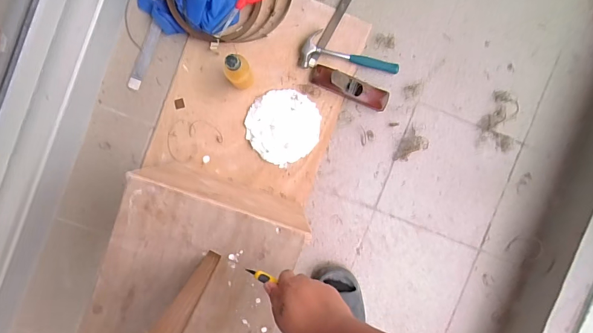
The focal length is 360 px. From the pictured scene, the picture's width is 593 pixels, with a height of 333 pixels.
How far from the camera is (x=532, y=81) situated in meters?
0.898

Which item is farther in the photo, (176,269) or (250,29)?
(250,29)

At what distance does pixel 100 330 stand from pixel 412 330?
0.718 metres

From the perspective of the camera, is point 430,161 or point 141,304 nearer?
point 141,304

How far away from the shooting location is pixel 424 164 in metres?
0.902

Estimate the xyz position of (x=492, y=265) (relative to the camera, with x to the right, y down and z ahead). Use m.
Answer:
(0.495, 0.251, 0.899)

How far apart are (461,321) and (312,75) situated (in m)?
0.723

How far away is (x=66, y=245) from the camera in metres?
0.868

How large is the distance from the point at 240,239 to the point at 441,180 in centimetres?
56.8

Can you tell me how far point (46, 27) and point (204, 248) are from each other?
516mm

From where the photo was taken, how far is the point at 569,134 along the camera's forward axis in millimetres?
899

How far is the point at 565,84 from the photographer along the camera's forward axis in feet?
2.922

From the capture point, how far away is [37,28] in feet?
2.148

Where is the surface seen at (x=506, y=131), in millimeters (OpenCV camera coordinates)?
(529, -87, 894)

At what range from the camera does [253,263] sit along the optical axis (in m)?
0.587

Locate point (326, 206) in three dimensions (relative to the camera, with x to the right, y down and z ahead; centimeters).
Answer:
(7.7, 10.2, 90.0)

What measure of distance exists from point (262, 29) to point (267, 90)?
145 mm

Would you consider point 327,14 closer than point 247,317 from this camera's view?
No

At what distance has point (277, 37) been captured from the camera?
0.869 meters

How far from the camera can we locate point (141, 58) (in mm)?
857

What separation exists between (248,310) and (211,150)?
1.367 feet
